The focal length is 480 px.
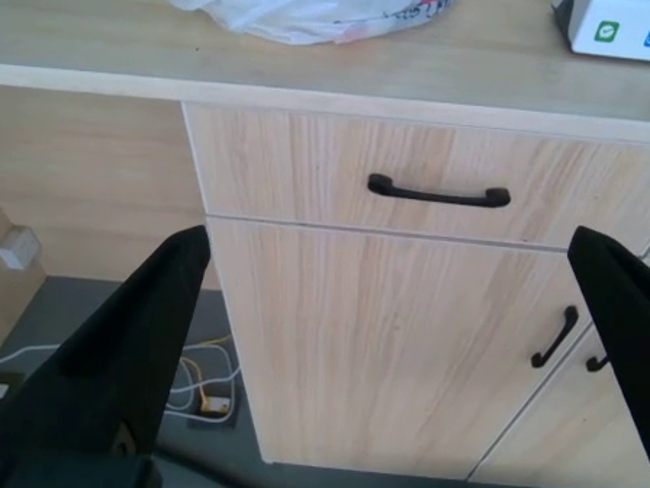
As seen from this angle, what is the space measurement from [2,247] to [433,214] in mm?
1201

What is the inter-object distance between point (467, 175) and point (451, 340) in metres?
0.272

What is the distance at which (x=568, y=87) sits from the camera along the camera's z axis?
15.20 inches

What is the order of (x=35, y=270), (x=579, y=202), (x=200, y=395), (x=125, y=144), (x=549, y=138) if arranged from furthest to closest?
(x=35, y=270), (x=200, y=395), (x=125, y=144), (x=579, y=202), (x=549, y=138)

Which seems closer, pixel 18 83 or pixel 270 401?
pixel 18 83

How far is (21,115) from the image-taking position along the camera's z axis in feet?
3.354

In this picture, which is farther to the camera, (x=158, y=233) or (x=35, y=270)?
(x=35, y=270)

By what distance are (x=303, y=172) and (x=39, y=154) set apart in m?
0.917

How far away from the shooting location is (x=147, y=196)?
3.771 feet

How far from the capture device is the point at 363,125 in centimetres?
38.0

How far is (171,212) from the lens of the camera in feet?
3.870

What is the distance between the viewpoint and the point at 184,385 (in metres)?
1.209

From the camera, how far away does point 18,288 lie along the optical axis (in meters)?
1.320

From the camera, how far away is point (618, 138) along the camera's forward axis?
360 millimetres

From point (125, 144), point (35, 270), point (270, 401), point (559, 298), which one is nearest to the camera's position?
point (559, 298)

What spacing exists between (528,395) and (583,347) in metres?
0.148

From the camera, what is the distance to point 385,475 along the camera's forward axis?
1034 mm

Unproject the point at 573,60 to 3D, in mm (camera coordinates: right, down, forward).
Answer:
(228, -168, 424)

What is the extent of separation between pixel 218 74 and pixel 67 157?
85.3cm

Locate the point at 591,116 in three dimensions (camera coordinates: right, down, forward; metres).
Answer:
(0.205, -0.098, 0.354)

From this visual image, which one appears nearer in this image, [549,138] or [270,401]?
[549,138]

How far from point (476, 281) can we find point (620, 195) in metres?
0.165

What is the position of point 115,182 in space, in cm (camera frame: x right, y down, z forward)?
(-47.7, -14.0, 112.8)
